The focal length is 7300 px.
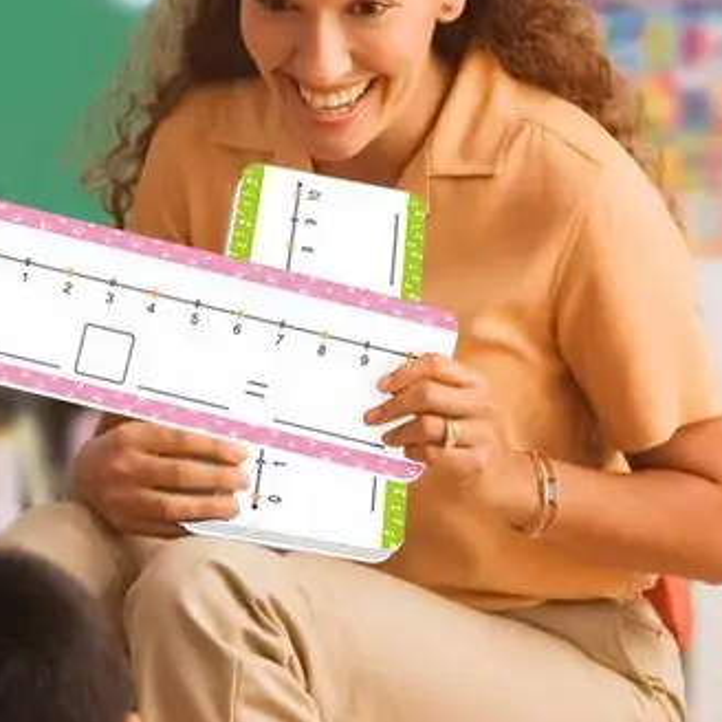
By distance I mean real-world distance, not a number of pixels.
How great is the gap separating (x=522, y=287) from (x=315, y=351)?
0.41 meters

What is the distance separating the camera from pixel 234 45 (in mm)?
5344

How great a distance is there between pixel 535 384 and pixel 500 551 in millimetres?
136

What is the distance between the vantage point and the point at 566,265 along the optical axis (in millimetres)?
5059

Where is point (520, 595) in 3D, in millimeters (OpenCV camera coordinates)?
(112, 164, 5107)

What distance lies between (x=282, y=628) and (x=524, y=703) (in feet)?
0.84

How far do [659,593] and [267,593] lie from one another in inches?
24.2

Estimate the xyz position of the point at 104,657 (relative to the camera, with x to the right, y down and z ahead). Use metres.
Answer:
(-0.13, 0.15, 3.69)

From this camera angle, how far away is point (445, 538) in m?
5.06

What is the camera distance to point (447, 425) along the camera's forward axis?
4.67 m

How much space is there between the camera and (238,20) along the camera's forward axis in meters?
5.32

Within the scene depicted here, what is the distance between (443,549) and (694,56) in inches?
208

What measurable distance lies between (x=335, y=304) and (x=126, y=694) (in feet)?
3.37

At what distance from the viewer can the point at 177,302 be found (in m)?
4.63

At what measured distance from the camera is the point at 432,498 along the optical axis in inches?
199

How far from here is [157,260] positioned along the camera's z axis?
4.63m

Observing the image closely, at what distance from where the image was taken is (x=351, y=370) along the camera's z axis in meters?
4.70

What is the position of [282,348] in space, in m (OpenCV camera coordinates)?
(-0.05, -0.01, 4.67)
